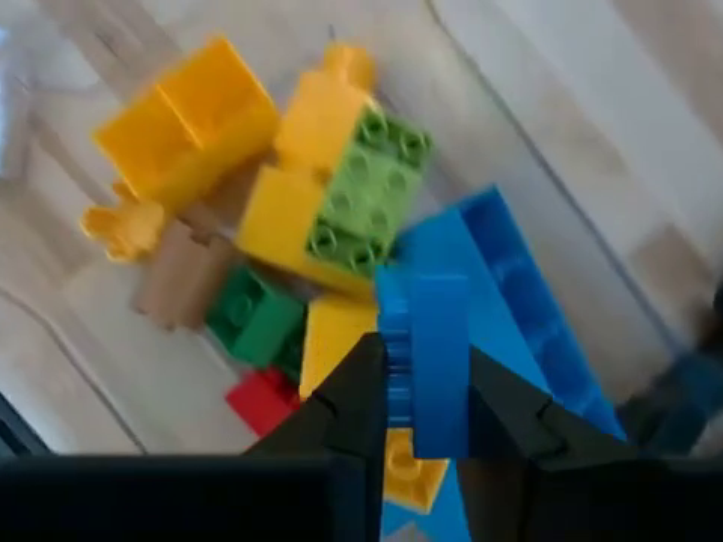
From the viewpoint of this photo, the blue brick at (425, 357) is 0.083 m away.
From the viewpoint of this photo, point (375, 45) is 0.247 m away.
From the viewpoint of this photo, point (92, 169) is 0.248 m away.
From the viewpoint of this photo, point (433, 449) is 0.083 m away.
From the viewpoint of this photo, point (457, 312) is 0.082 m away.
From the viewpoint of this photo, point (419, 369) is 0.083 m away.
